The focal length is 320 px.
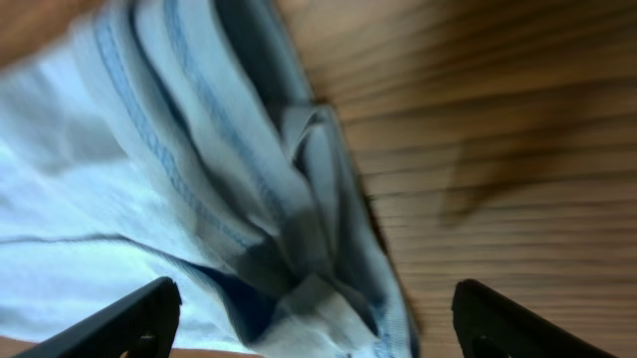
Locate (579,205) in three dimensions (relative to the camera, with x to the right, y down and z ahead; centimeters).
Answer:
(7.7, 0.8, 9.3)

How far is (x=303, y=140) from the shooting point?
0.100m

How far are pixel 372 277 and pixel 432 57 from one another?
0.271 feet

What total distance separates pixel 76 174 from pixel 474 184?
150mm

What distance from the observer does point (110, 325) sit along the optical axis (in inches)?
2.55

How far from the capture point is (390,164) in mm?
102

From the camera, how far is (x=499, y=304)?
0.242ft

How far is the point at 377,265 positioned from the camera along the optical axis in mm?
122

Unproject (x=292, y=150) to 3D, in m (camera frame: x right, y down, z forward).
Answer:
(-0.007, -0.008, 0.099)

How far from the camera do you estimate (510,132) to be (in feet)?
0.285

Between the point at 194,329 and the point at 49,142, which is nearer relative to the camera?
the point at 49,142

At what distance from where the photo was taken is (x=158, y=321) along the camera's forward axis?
3.27 inches

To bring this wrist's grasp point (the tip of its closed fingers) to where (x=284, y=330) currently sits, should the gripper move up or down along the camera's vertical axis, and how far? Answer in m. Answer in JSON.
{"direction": "down", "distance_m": 0.028}

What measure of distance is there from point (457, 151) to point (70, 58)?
0.413 ft

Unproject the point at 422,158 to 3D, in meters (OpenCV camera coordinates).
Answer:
(0.032, -0.006, 0.098)

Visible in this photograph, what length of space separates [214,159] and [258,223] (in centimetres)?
2.8

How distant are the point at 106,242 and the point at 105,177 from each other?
4.3 centimetres

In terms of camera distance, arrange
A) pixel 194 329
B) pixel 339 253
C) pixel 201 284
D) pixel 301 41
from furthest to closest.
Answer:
pixel 194 329 > pixel 201 284 > pixel 339 253 > pixel 301 41

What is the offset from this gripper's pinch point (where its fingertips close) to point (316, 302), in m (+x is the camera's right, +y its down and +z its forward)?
(0.000, 0.013, 0.029)

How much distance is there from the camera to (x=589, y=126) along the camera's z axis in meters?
0.081

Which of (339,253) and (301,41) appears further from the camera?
(339,253)

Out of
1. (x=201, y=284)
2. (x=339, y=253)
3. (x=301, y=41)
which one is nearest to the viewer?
(x=301, y=41)

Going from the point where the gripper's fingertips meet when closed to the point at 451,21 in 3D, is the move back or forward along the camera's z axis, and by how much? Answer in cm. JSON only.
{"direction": "back", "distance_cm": 1.8}

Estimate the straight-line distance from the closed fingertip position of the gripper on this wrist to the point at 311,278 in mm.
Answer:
29

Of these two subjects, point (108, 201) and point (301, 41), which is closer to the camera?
point (301, 41)

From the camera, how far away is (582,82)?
0.076 meters

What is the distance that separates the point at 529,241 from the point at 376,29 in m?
0.082
